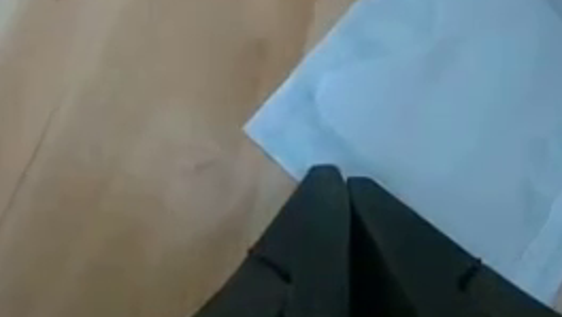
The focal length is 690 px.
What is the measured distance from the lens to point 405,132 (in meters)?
0.122

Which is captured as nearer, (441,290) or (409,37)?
(441,290)

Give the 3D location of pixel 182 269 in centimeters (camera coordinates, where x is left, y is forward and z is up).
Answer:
(1.5, 11.0, -1.7)

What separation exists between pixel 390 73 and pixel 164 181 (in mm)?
44

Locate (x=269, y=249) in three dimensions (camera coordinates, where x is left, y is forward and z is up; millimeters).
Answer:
(1, 80, -10)

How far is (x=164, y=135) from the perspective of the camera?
111 millimetres

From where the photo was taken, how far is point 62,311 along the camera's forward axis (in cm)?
10.5

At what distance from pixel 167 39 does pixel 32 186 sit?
0.101 feet

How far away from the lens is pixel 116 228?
4.24 inches

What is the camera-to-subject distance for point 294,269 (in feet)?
0.246

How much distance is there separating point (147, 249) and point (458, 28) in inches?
2.68

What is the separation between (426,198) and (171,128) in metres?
0.046

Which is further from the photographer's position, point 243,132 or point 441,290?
point 243,132

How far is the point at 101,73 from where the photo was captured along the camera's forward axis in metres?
0.108

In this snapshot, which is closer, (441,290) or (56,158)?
(441,290)

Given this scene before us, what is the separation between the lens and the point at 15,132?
10.4 centimetres

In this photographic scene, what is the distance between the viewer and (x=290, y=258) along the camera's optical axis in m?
0.077

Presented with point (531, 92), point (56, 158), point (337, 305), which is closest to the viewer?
point (337, 305)

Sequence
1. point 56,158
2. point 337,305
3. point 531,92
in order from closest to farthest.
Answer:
point 337,305
point 56,158
point 531,92

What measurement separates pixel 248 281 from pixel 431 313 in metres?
0.019

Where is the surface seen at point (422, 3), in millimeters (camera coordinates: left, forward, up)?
(-26, 125, 29)

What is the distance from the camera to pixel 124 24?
0.360 feet
